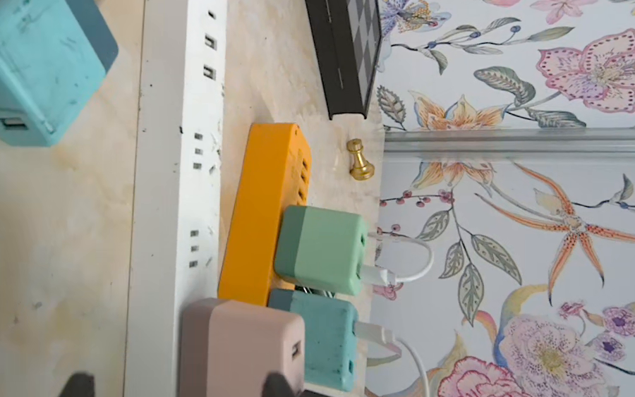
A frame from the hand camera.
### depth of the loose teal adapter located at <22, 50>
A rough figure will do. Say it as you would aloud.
Eleven centimetres

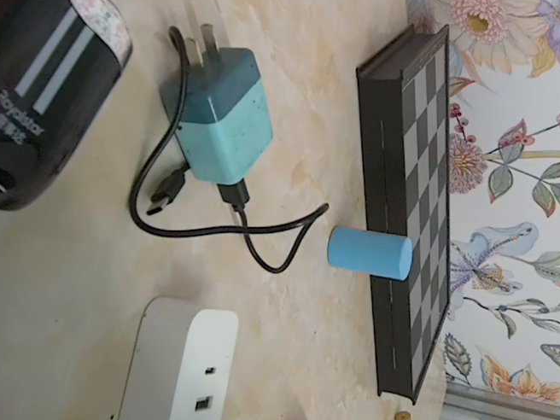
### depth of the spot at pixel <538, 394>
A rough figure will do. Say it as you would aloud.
Ninety-one centimetres

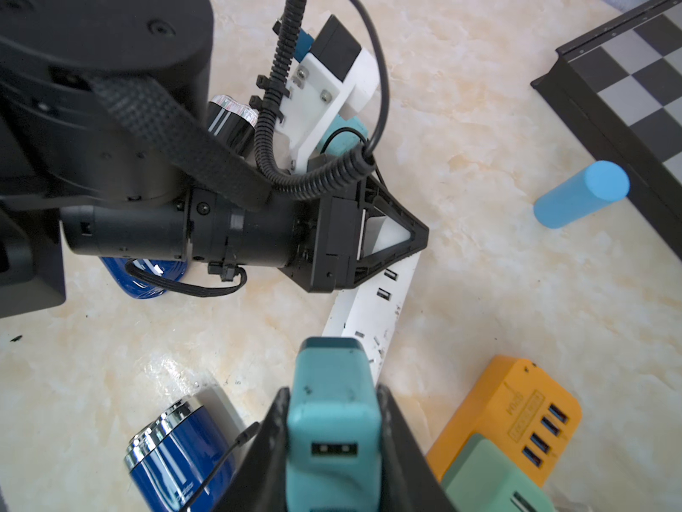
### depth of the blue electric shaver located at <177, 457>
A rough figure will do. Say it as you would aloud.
Nineteen centimetres

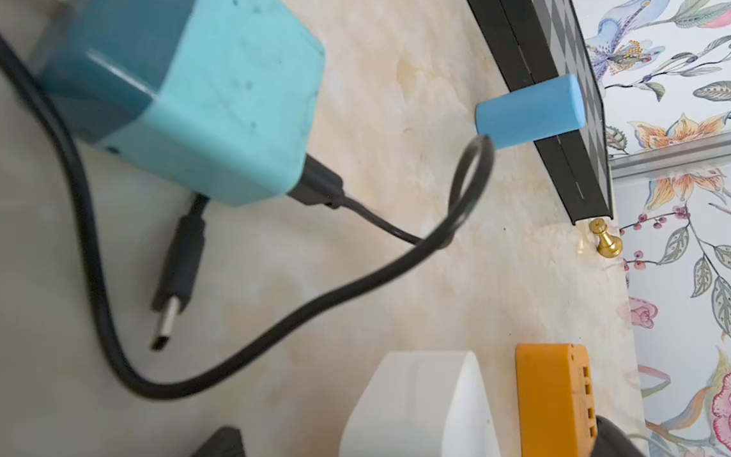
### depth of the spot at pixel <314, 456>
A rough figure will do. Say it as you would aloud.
Twelve centimetres

